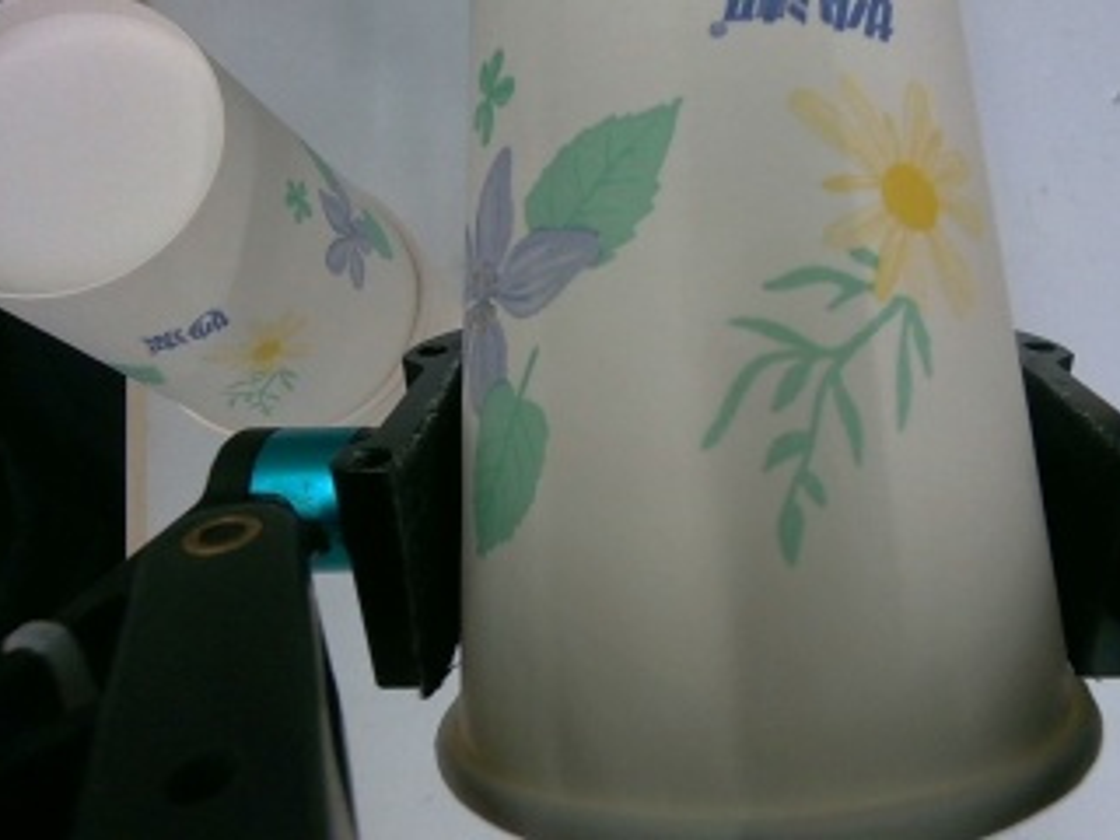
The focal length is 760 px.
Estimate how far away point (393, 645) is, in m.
0.080
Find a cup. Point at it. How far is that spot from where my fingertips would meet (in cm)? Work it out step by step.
Where the fingertips would meet: pixel (727, 463), depth ~ 11.2 cm
Cup: pixel (145, 218), depth ~ 11.8 cm
Forward = object depth - fingertip depth = 11.8 - 11.2 = 0.6 cm
Right of the fingertips ~ -9.1 cm
Down from the fingertips ~ -3.8 cm
Distance = sqrt(forward**2 + right**2 + down**2) = sqrt(0.6**2 + (-9.1)**2 + (-3.8)**2) = 9.9 cm
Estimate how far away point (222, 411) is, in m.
0.164
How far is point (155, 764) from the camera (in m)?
0.048
